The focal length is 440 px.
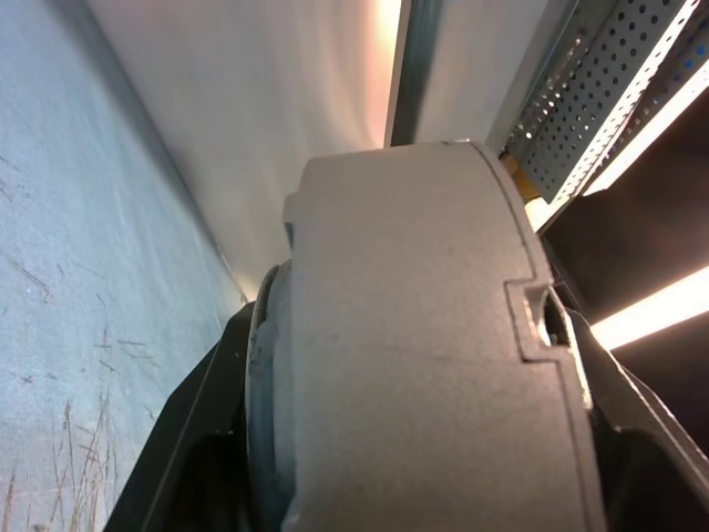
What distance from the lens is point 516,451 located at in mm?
57

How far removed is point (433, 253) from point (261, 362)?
31 millimetres

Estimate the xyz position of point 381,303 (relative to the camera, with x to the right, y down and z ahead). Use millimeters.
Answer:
(4, 5, 62)

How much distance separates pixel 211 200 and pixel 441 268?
0.816m

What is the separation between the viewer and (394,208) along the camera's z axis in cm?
6.9

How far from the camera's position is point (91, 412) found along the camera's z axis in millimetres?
207

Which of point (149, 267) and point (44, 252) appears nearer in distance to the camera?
point (44, 252)

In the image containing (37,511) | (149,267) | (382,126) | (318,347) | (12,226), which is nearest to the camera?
(318,347)

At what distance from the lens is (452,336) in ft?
0.198

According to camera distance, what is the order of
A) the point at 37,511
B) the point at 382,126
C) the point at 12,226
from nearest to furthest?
the point at 37,511
the point at 12,226
the point at 382,126

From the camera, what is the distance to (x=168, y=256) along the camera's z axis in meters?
0.473

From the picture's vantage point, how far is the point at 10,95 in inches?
9.70

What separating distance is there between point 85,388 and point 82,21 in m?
0.425

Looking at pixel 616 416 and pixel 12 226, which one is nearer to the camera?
pixel 616 416

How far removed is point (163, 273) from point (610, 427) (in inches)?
16.88

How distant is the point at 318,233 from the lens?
6.8cm

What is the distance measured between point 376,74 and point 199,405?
810 millimetres

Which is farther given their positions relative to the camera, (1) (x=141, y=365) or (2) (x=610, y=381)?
(1) (x=141, y=365)

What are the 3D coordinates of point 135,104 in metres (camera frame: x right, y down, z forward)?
(-0.291, -0.220, 0.568)

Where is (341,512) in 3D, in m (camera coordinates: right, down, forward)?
(-0.002, 0.031, 0.056)

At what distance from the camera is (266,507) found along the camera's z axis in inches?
2.51

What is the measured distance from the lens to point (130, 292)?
32.3 centimetres

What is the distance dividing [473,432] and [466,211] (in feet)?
0.107
